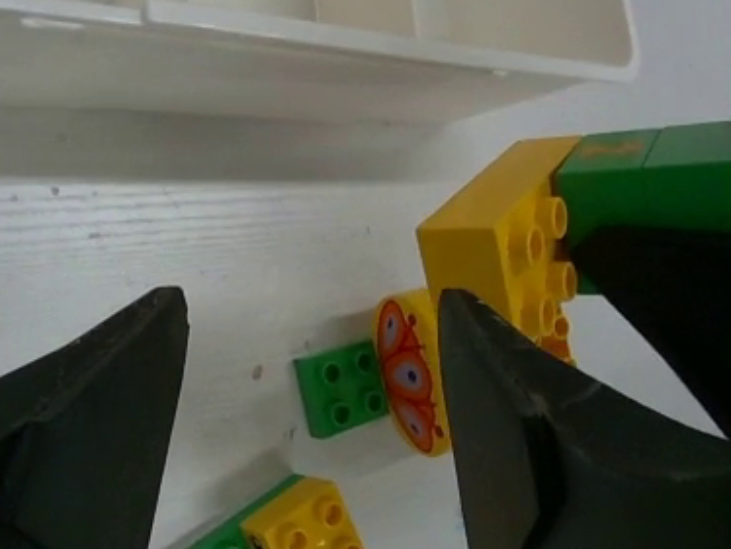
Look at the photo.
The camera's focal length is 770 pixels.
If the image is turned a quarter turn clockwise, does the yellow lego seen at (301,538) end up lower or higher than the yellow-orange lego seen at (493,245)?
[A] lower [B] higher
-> B
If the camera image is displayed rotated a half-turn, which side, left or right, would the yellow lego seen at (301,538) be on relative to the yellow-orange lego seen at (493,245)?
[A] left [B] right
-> B
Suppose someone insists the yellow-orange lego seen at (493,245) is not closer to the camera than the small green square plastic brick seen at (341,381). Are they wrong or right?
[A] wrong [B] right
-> A
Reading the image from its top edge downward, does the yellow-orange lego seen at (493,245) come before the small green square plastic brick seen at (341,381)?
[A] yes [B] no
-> A
